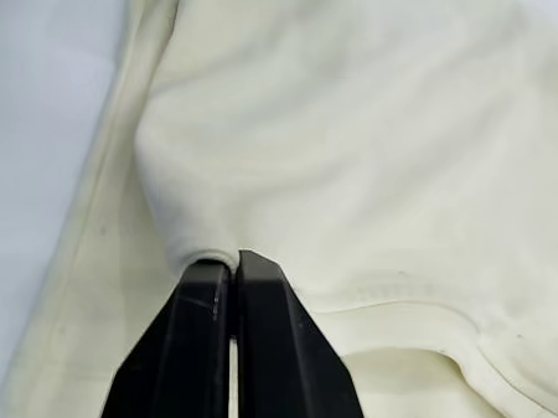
Point (189, 80) lies at roughly 0.15 metres from the camera.
The distance separating point (201, 254) and point (309, 21) is roughly 0.13 metres.
Along the camera's viewing axis, point (44, 302) is 0.12 metres out.
The real-world distance between point (189, 80) and point (44, 302) is approximately 0.10 metres.
